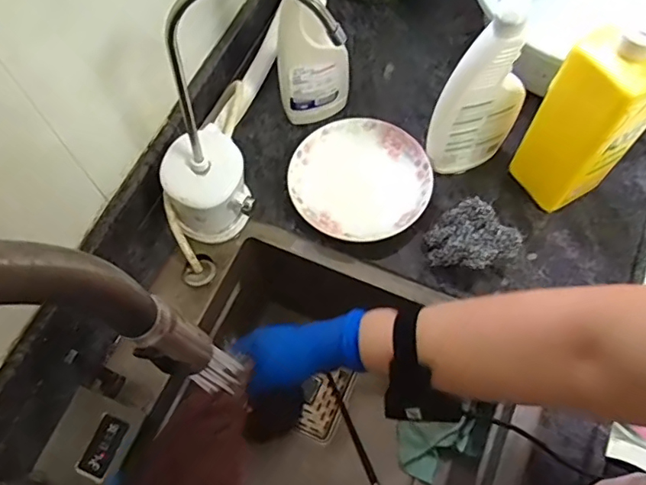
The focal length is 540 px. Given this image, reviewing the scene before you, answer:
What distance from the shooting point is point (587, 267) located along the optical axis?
0.64 m

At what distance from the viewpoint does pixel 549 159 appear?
628 millimetres

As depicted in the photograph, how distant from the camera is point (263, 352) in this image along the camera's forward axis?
1.656ft

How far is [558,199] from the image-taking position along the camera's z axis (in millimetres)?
650

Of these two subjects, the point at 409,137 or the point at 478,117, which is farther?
the point at 409,137

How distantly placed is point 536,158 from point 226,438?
1.550 ft

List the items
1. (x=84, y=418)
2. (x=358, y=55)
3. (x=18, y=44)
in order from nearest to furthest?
1. (x=18, y=44)
2. (x=84, y=418)
3. (x=358, y=55)

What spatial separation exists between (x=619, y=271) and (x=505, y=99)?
241 millimetres

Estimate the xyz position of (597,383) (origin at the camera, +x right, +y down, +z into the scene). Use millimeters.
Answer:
(190, 98, 376)

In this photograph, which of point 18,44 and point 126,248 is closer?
point 18,44

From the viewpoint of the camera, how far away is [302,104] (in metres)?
0.70

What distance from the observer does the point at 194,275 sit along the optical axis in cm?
64.4

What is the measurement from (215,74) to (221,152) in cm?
17.0

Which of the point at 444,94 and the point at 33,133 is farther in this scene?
the point at 444,94

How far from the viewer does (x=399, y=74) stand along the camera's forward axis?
30.30 inches

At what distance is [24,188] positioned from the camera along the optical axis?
0.49 m

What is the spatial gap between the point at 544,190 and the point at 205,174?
400 mm

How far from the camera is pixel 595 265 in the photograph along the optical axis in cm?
63.8

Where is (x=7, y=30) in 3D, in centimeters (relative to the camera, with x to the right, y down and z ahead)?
(-25.0, -16.7, 42.5)

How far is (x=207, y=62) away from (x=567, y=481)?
25.04 inches

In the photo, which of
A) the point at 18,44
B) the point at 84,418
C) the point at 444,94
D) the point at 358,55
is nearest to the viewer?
the point at 18,44

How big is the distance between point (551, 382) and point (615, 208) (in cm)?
36.0

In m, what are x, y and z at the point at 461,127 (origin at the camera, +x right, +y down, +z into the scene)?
(0.156, -0.129, 0.619)
